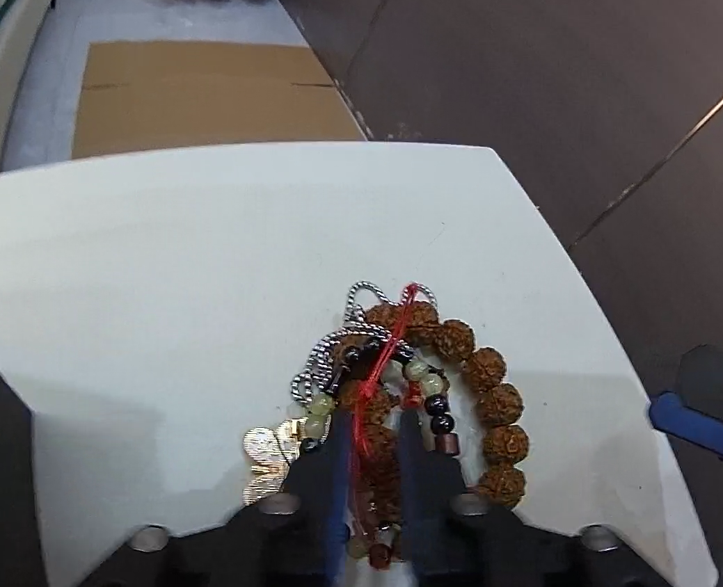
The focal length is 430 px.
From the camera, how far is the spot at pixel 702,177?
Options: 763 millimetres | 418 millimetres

418 millimetres

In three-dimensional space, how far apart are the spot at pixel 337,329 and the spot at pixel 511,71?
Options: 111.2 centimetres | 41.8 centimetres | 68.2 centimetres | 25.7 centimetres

68.2 centimetres

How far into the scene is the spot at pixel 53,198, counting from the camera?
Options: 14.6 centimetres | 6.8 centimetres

14.6 centimetres

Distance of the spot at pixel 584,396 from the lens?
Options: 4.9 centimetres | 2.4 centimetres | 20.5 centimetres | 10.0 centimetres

20.5 centimetres

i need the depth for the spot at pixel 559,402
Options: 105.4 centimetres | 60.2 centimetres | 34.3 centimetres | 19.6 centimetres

19.6 centimetres

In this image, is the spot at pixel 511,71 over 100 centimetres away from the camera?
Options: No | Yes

No

